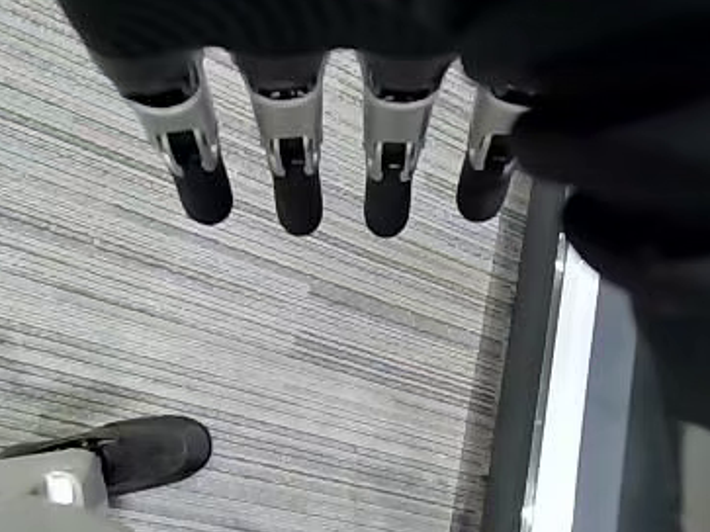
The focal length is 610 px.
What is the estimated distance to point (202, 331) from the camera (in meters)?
0.629

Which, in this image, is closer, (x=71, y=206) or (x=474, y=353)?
(x=71, y=206)

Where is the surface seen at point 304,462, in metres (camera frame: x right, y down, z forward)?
(-0.056, 0.211, 0.636)

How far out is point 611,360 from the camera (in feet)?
2.097

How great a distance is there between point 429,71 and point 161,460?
0.515m

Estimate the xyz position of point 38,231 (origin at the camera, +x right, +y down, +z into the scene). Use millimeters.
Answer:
(-292, -28, 595)

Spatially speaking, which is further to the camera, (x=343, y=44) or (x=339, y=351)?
(x=339, y=351)

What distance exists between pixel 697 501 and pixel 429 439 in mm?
673

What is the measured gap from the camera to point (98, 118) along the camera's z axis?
644 mm

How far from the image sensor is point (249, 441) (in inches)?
24.36

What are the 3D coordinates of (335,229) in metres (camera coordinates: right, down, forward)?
(-0.023, -0.039, 0.719)

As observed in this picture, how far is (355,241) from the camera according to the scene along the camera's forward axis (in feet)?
2.378

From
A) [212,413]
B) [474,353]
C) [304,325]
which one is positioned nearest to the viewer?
[212,413]

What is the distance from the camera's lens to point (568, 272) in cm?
65.1

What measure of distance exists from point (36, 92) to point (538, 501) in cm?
61.9

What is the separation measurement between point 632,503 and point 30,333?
61.7cm

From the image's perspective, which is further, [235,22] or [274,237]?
[274,237]

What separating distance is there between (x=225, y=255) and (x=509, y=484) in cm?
39.0

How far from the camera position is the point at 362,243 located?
72.9 centimetres

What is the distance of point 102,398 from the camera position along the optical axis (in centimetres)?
57.7

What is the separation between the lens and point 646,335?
0.187 ft

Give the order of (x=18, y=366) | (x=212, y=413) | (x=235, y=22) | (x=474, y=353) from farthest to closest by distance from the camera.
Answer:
(x=474, y=353)
(x=212, y=413)
(x=18, y=366)
(x=235, y=22)

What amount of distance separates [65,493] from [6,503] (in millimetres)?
127
